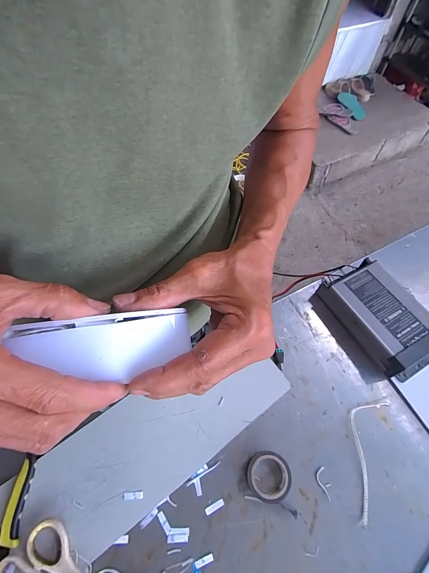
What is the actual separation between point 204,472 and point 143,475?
0.082m

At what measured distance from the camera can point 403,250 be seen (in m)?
0.578

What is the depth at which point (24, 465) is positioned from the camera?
1.213 feet

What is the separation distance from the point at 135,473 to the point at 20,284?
12.83 inches

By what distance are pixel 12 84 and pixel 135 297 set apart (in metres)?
0.128

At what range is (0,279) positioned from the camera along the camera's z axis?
0.169 meters

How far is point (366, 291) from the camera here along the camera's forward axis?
472 millimetres

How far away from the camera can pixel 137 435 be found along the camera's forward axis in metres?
0.403

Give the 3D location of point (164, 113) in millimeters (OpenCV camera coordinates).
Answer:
(-30, -104, 171)

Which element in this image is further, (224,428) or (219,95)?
(224,428)

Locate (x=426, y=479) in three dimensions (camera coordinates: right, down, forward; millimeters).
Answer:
(289, 263, 387)

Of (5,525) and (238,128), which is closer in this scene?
(238,128)

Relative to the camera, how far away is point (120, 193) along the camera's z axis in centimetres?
20.1

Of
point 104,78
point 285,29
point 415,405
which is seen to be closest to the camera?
point 104,78

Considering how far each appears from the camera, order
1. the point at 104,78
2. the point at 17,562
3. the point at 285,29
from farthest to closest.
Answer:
1. the point at 17,562
2. the point at 285,29
3. the point at 104,78

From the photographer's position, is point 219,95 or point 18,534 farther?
point 18,534

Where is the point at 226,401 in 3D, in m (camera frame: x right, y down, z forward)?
(0.017, 0.172, 0.423)

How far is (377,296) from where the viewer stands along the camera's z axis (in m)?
0.467

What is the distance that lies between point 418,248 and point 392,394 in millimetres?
317

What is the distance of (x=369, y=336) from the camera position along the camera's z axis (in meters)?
0.447

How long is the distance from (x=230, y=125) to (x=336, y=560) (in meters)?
0.490

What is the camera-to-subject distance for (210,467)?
0.387m

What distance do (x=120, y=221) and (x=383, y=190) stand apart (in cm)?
194.8
